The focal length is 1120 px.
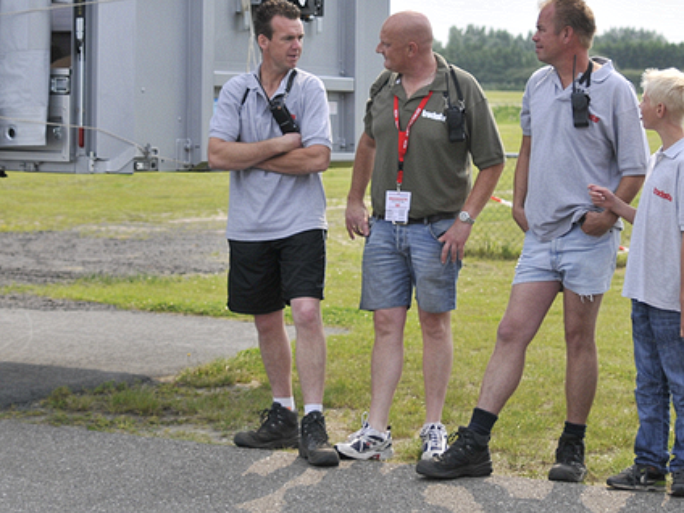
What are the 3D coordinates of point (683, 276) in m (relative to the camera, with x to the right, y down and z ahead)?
(1.33, 0.08, 4.27)

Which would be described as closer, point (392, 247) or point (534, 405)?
point (392, 247)

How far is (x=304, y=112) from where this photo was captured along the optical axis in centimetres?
533

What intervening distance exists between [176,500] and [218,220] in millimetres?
15167

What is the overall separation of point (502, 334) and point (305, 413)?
99 cm

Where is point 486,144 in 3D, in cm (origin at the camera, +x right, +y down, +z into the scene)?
(66, -51, 503)

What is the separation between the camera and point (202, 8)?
5949 mm

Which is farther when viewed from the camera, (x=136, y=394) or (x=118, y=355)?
(x=118, y=355)

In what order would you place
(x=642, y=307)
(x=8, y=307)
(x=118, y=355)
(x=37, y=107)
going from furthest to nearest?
(x=8, y=307), (x=118, y=355), (x=37, y=107), (x=642, y=307)

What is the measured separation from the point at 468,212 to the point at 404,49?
0.79 meters

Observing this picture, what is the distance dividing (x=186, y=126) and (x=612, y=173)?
2412 mm

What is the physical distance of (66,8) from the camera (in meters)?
5.80

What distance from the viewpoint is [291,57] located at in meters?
5.29

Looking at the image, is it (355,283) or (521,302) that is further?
(355,283)

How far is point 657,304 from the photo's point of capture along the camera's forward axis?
4424 millimetres

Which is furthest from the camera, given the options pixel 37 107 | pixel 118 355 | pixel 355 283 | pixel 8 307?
pixel 355 283

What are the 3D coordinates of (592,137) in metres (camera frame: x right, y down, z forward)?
(1.07, -0.51, 4.68)

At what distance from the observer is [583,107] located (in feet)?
15.3

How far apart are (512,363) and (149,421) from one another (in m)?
2.08

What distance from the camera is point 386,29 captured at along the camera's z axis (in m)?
4.99

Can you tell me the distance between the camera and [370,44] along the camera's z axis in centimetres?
688

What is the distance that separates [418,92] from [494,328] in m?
3.74

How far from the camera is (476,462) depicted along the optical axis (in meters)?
4.73
